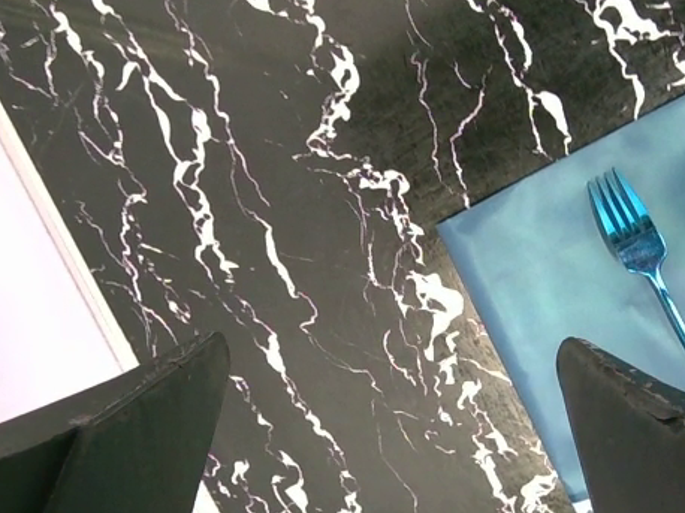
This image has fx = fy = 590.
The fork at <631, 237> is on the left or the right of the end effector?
In the photo, the fork at <631, 237> is found to the right of the gripper.
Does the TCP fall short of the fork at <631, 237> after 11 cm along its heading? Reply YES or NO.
YES
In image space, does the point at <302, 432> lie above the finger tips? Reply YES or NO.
NO.
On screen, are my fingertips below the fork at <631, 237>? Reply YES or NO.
YES.
